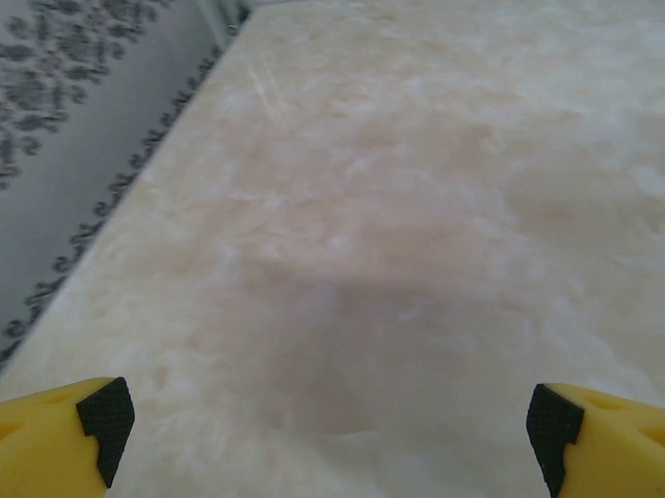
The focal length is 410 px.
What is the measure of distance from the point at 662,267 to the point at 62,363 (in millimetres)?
315

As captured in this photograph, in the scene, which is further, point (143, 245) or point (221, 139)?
point (221, 139)

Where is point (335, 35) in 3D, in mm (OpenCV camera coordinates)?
(8, -191, 358)

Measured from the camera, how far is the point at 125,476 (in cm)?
19.1

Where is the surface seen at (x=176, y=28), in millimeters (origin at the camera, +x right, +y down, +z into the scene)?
(-153, -230, 415)

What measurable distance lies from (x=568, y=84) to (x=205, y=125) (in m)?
0.264

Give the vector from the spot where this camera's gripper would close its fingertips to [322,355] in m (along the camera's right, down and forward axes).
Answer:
(-0.002, 0.016, 0.105)

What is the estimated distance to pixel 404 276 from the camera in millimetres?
210

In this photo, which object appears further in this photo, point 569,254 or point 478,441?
point 569,254

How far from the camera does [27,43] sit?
29.5 centimetres

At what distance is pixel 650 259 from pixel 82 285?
1.050 ft

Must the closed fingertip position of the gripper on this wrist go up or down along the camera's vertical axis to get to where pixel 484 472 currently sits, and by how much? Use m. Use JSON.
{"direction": "down", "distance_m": 0.050}

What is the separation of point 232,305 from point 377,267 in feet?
0.274

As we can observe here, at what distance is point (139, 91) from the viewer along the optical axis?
0.385 m

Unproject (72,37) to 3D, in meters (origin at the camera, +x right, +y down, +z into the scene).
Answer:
(-0.203, -0.172, 0.323)

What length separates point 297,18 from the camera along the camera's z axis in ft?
1.297

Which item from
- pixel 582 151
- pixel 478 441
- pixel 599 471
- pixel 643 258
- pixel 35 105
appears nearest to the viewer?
pixel 599 471

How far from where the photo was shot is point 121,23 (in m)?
0.359

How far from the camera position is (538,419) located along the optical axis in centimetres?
9.1

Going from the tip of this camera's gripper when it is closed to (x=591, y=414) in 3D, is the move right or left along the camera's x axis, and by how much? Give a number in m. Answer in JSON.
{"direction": "right", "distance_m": 0.048}

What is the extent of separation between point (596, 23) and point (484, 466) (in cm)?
29.6

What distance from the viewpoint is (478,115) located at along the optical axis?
25.9 cm

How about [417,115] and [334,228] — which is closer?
[334,228]

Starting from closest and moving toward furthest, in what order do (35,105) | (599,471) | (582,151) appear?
(599,471) → (582,151) → (35,105)

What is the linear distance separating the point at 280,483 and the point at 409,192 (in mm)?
165

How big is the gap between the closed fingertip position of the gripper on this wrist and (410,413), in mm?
94

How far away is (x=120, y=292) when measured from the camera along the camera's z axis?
0.257 meters
